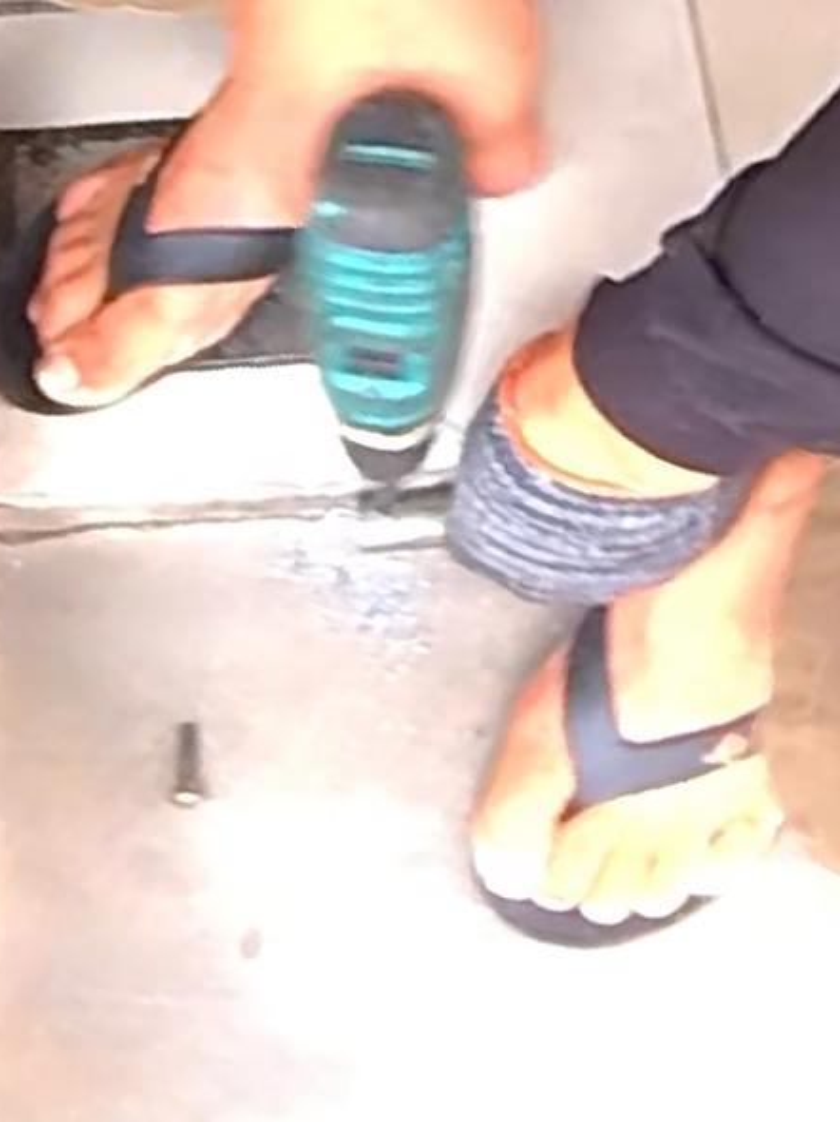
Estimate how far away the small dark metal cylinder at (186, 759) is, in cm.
61.3
